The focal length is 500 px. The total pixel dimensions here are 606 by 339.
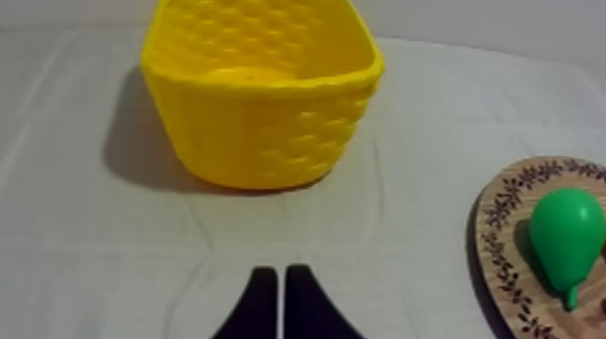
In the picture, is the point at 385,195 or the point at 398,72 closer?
the point at 385,195

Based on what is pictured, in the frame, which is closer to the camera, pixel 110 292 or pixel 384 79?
pixel 110 292

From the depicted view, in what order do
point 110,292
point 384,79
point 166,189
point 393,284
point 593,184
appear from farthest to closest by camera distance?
point 384,79, point 593,184, point 166,189, point 393,284, point 110,292

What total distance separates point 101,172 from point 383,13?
464 mm

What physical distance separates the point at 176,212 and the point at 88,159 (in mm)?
114

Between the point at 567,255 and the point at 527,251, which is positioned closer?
the point at 567,255

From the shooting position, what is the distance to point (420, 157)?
0.491 meters

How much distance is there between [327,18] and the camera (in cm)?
51.6

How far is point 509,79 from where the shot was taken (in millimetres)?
669

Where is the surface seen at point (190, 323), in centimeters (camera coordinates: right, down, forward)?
(-7.5, 10.3, 31.3)

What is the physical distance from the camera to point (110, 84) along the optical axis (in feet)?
1.765

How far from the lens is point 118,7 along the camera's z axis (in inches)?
25.28

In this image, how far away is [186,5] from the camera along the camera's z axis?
0.492 m

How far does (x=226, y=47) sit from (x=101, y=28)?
0.245m

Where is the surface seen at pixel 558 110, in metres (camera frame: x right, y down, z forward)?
(0.355, -0.085, 0.618)

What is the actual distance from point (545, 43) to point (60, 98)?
2.374ft

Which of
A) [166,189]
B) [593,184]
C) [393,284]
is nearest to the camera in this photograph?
[393,284]

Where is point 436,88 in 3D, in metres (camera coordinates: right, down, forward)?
(0.173, -0.105, 0.615)

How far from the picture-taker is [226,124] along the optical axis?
360mm

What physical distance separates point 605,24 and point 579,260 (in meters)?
0.571

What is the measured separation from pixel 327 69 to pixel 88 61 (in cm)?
30.6

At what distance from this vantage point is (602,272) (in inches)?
15.15

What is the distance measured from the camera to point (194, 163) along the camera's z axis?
40.6 cm
